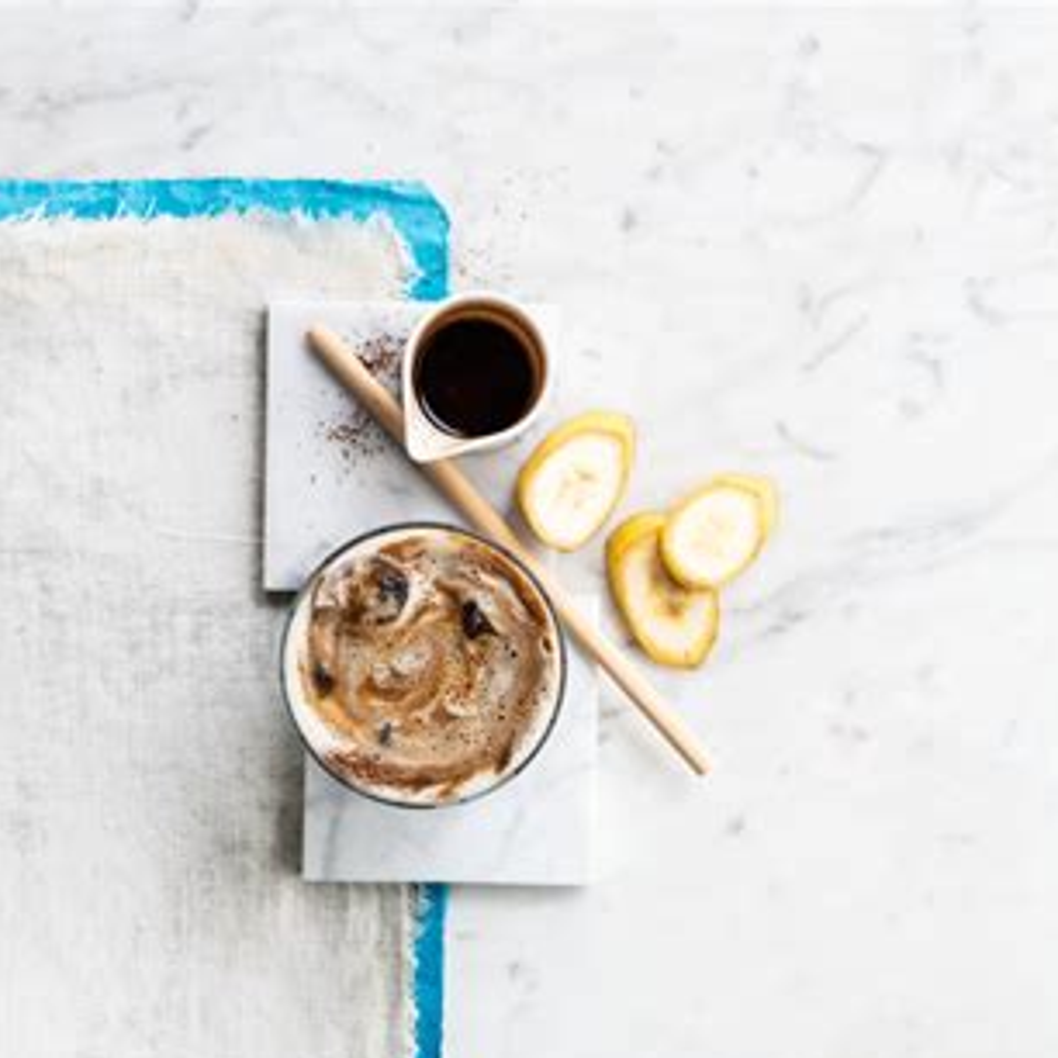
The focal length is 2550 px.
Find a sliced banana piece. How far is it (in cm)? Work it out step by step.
Location: (658, 596)
Edges: (620, 523), (696, 665)
Apparent size = √((696 − 620)² + (665 − 523)²) = 161 px
True size ≈ 5.3 cm
Depth = focal length × true size / apparent size = 2550 × 5.3 / 161 = 83.9 cm
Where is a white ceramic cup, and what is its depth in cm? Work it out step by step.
Location: (413, 350)
Edges: (416, 458), (513, 302)
Apparent size = √((513 − 416)² + (458 − 302)²) = 184 px
True size ≈ 5.8 cm
Depth = focal length × true size / apparent size = 2550 × 5.8 / 184 = 80.4 cm
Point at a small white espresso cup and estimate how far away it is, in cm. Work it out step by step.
Location: (471, 375)
Edges: (420, 458), (520, 305)
Apparent size = √((520 − 420)² + (458 − 305)²) = 183 px
True size ≈ 5.8 cm
Depth = focal length × true size / apparent size = 2550 × 5.8 / 183 = 80.8 cm
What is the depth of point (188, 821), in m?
0.836
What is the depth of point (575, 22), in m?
0.844
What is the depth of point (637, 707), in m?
0.826
